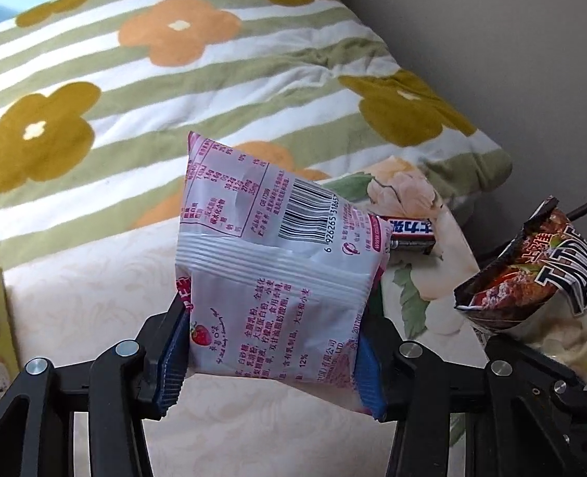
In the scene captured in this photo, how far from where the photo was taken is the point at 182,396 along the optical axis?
214 millimetres

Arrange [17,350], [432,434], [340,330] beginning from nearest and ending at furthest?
[432,434] → [340,330] → [17,350]

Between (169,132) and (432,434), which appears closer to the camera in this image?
(432,434)

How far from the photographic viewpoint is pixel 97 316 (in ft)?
0.732

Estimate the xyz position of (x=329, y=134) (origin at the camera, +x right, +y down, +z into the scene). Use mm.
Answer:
(61, -172, 514)

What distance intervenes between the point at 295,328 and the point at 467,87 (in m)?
0.853

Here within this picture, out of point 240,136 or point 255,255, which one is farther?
point 240,136

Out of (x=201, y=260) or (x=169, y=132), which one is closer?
(x=201, y=260)

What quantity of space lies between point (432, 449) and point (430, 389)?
1.9cm

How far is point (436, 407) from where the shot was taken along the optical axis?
0.198 feet

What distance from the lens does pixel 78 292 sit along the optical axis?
228mm

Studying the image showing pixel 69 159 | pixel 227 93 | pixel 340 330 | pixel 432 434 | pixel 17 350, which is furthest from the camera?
pixel 227 93

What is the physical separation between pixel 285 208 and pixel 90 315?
211 mm

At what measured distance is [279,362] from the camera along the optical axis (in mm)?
98

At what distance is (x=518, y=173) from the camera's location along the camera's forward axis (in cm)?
63.0

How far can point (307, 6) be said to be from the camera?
714 millimetres

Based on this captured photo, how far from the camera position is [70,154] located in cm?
45.8

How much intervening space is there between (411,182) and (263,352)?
28.6cm

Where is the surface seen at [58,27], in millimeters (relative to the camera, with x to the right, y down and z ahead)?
(-616, -543, 534)

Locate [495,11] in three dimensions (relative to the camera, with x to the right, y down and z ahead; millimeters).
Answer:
(504, -522, 509)

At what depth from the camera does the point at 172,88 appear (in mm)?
547

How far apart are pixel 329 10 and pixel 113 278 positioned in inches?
33.44

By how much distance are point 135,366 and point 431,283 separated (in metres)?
0.284
